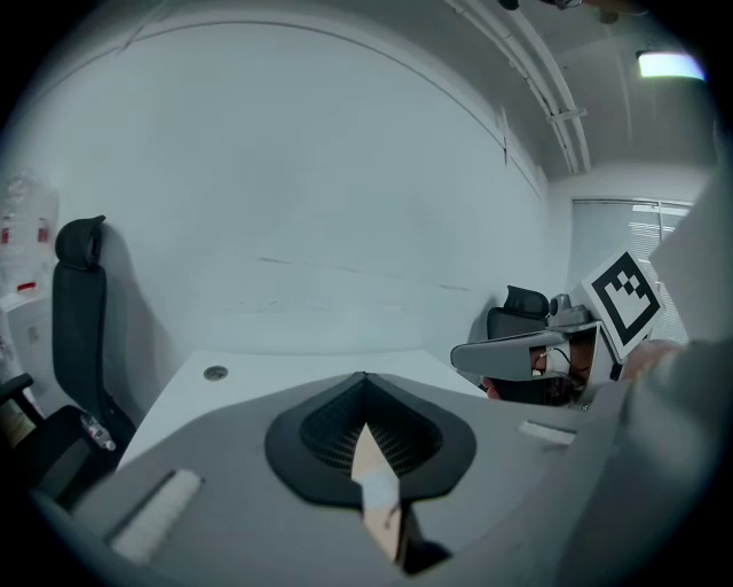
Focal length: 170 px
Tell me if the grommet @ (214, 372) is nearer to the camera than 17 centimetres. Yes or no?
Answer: no
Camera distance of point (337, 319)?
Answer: 61.1 centimetres
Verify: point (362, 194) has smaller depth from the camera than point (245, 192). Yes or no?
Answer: no
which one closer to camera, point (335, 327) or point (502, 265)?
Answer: point (335, 327)
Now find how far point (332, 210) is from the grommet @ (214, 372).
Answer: 60.9 centimetres
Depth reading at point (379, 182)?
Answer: 58.5 centimetres
